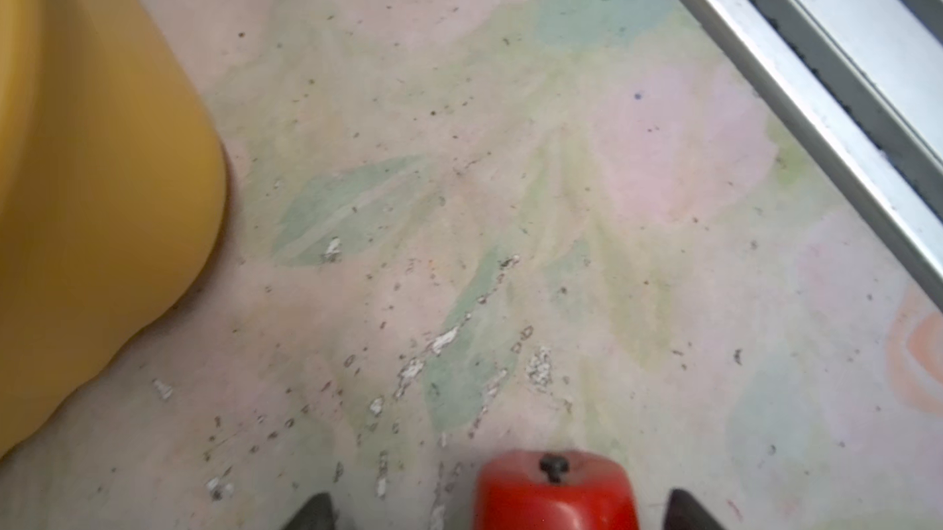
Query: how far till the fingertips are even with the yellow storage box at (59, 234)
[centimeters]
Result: 0.5 centimeters.
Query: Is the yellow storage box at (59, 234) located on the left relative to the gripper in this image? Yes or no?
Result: Yes.
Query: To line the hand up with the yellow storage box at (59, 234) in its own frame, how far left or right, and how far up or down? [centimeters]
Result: Left: 7.4 centimeters / up: 5.6 centimeters.
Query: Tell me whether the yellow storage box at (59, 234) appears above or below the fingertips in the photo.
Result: Above.
